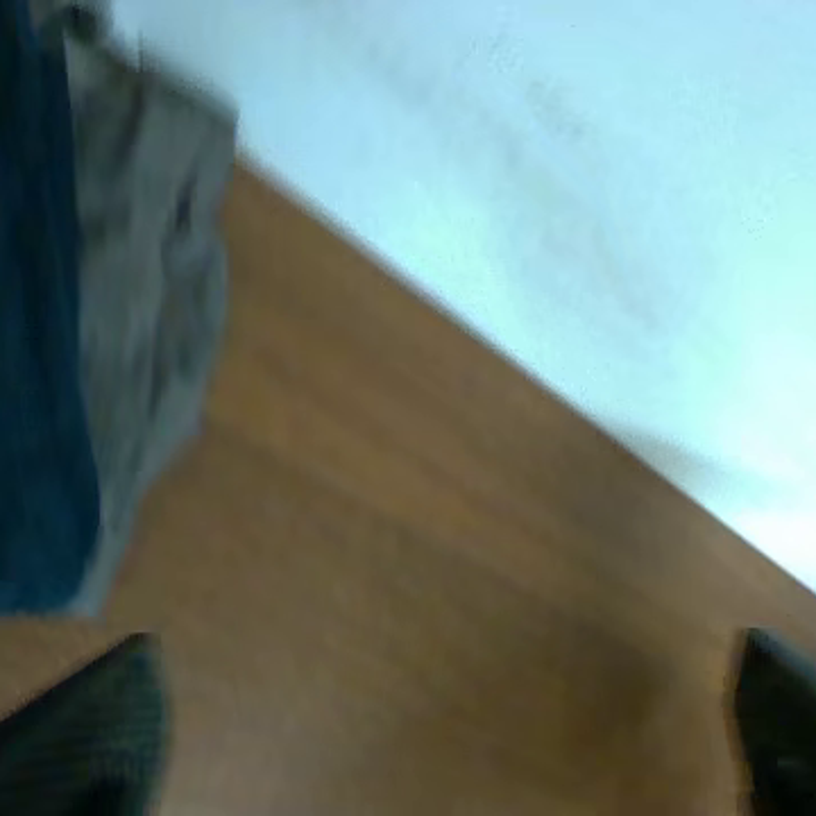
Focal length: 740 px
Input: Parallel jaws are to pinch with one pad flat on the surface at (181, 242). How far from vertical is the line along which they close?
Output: 21 deg.
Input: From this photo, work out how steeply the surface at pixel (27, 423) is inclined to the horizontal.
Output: 23 deg.
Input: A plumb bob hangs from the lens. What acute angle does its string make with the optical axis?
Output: 38 deg.
